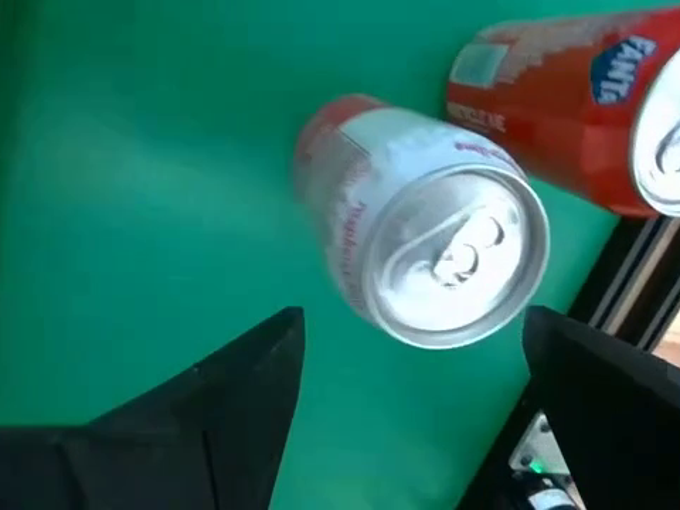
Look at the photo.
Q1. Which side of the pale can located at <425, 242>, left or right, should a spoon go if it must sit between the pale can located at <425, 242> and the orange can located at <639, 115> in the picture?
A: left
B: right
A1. B: right

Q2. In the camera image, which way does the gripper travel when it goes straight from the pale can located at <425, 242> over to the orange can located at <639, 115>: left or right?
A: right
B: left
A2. A: right

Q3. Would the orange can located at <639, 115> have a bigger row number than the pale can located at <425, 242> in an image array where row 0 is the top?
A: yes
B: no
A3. B: no

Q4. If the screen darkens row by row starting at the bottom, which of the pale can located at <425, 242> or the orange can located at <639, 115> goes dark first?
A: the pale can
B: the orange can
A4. A: the pale can

